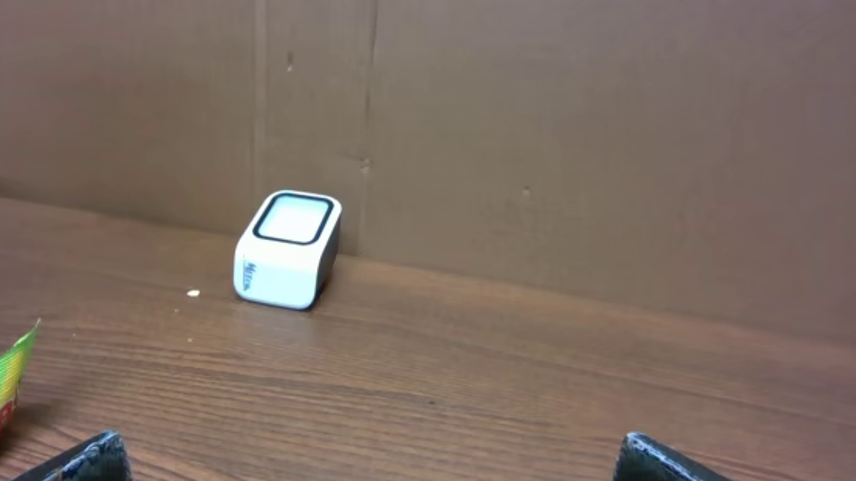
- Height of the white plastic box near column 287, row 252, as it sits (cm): 9
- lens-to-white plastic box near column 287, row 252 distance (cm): 51
